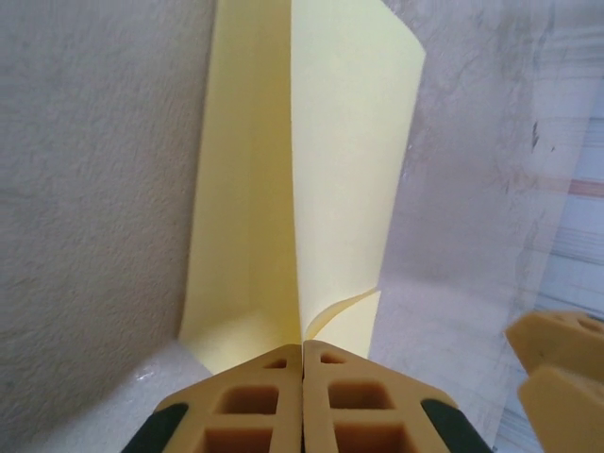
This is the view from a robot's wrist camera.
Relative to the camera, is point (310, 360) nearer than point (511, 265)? Yep
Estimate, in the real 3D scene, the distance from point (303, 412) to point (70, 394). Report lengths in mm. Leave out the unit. 52
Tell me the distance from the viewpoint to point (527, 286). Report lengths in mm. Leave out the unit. 487
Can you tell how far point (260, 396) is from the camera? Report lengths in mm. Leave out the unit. 72
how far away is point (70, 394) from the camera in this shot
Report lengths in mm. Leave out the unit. 78
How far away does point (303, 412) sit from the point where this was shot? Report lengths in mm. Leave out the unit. 61
